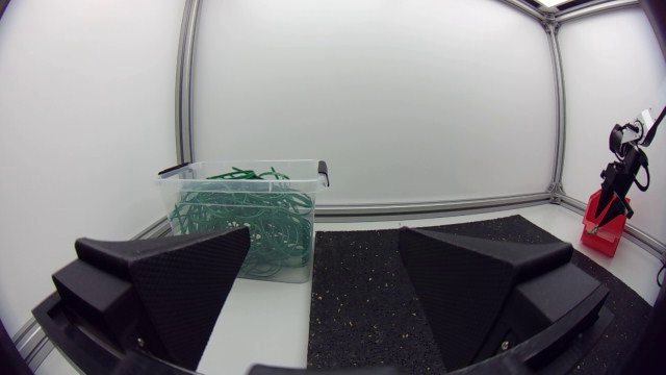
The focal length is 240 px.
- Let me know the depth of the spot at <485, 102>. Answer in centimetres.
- 58.9cm
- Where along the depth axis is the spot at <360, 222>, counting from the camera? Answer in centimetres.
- 60.2cm
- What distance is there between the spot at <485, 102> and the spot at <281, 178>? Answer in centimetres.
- 64.4cm
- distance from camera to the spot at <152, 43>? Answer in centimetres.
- 40.0cm
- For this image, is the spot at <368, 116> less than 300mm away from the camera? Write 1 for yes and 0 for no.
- 0
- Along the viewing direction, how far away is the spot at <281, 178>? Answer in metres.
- 0.441m
